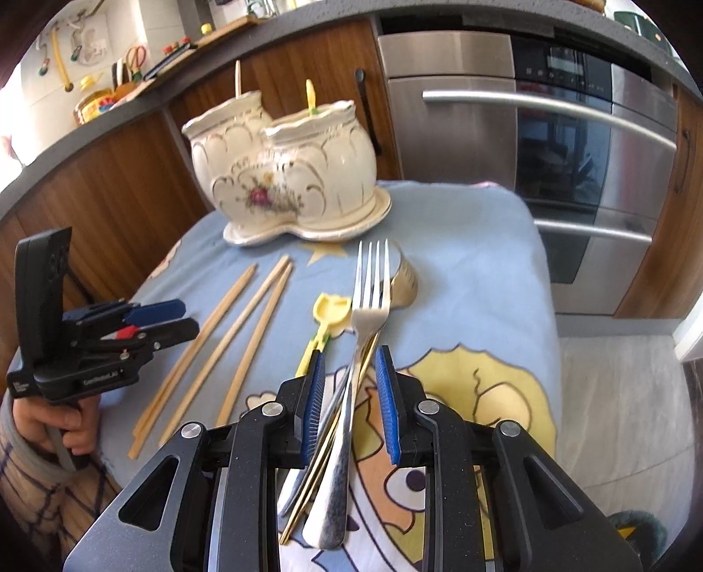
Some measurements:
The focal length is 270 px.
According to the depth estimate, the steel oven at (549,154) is 32 cm from the camera.
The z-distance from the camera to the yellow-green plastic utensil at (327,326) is 18 cm.
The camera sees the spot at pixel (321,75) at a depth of 33 cm.
